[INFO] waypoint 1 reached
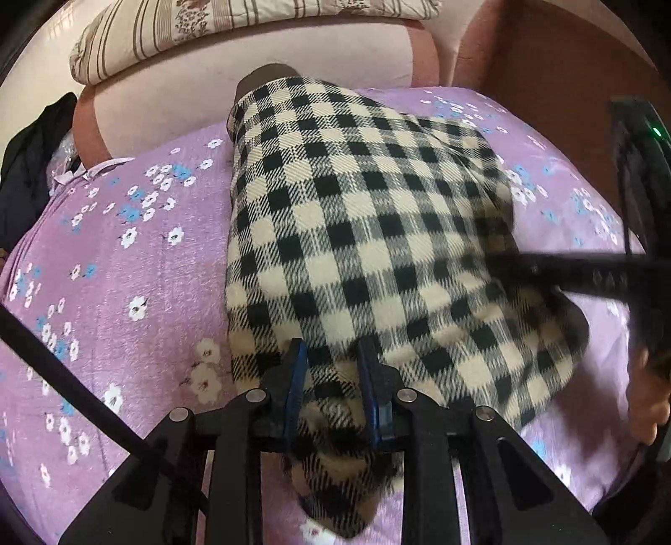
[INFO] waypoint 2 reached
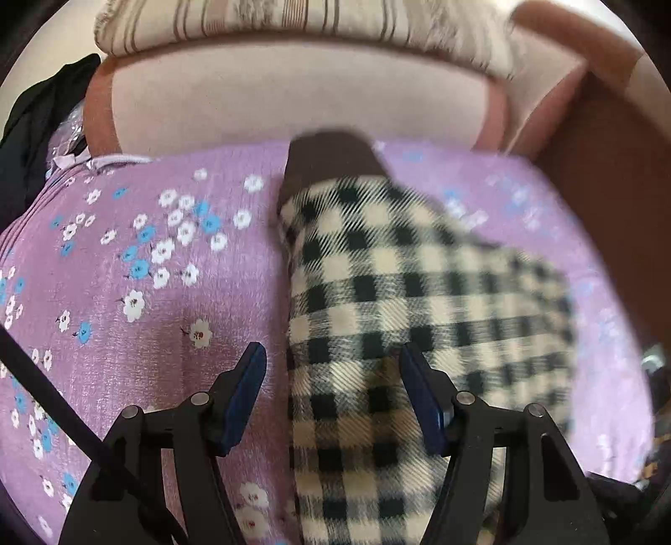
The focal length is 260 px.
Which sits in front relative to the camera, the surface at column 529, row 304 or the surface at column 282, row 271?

surface at column 529, row 304

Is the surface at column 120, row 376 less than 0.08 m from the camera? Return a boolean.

False

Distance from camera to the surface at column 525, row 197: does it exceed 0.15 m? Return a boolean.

True

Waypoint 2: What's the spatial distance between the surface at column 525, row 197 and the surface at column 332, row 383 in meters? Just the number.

0.440

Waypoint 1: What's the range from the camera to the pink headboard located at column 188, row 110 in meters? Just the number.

0.321

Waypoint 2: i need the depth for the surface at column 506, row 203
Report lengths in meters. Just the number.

0.308

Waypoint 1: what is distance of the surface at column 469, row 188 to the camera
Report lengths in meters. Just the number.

0.138

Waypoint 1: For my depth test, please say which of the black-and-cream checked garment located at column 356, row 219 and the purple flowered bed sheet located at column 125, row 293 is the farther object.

purple flowered bed sheet

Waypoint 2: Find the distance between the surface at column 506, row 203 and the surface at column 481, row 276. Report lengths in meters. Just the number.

0.255

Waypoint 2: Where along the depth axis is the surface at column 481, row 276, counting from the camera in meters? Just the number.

0.146

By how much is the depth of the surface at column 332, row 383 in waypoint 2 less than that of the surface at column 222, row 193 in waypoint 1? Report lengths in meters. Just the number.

0.117

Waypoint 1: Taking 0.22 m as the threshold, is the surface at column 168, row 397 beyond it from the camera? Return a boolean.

False

